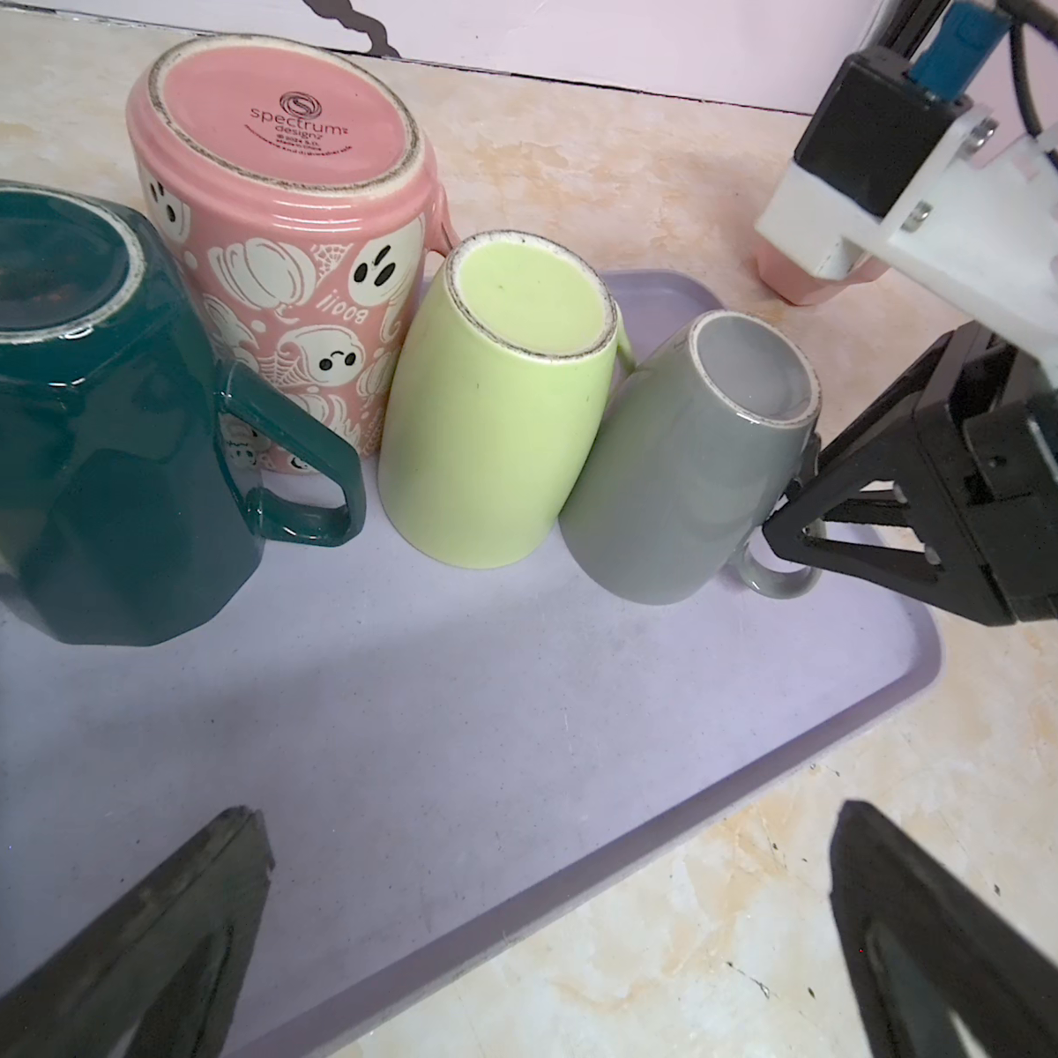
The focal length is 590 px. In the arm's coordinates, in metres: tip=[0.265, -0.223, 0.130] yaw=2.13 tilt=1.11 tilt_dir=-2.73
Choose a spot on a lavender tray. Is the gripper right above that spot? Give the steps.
Lavender tray: at (420, 733)
Going straight down, the gripper lands at: (433, 895)
Error right in the picture ≈ -0.010 m
Error up in the picture ≈ 0.046 m
Picture right, in the arm's axes = (cos(yaw), sin(yaw)) = (cos(2.13), sin(2.13)) = (-0.531, 0.848)
Picture up, in the arm's axes = (-sin(yaw), cos(yaw)) = (-0.848, -0.531)
Move = error right * picture right + error up * picture up = -0.010 * (-0.531, 0.848) + 0.046 * (-0.848, -0.531) = (-0.034, -0.033) m
New position = tip + move = (0.265, -0.223) + (-0.034, -0.033) = (0.231, -0.256) m
Length of the move = sqrt((-0.034)^2 + (-0.033)^2) = 0.047 m
Lined up (within 0.02 m)? 0.047 >= 0.02, so no
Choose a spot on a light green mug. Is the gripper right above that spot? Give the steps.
Light green mug: at (495, 413)
Going straight down, the gripper lands at: (433, 895)
Error right in the picture ≈ -0.006 m, after correcting for the viewing angle (in raw pixels, the point is right of the landing spot)
Error up in the picture ≈ 0.116 m
Picture right, in the arm's axes = (cos(yaw), sin(yaw)) = (cos(2.13), sin(2.13)) = (-0.531, 0.848)
Picture up, in the arm's axes = (-sin(yaw), cos(yaw)) = (-0.848, -0.531)
Move = error right * picture right + error up * picture up = -0.006 * (-0.531, 0.848) + 0.116 * (-0.848, -0.531) = (-0.095, -0.067) m
New position = tip + move = (0.265, -0.223) + (-0.095, -0.067) = (0.170, -0.290) m
Length of the move = sqrt((-0.095)^2 + (-0.067)^2) = 0.116 m
Lined up (within 0.02 m)? 0.116 >= 0.02, so no
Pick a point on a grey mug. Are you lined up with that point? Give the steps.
Grey mug: at (686, 475)
Going straight down, the gripper lands at: (433, 895)
Error right in the picture ≈ 0.063 m
Error up in the picture ≈ 0.113 m
Picture right, in the arm's axes = (cos(yaw), sin(yaw)) = (cos(2.13), sin(2.13)) = (-0.531, 0.848)
Picture up, in the arm's axes = (-sin(yaw), cos(yaw)) = (-0.848, -0.531)
Move = error right * picture right + error up * picture up = 0.063 * (-0.531, 0.848) + 0.113 * (-0.848, -0.531) = (-0.129, -0.007) m
New position = tip + move = (0.265, -0.223) + (-0.129, -0.007) = (0.136, -0.230) m
Length of the move = sqrt((-0.129)^2 + (-0.007)^2) = 0.129 m
Lined up (within 0.02 m)? 0.129 >= 0.02, so no
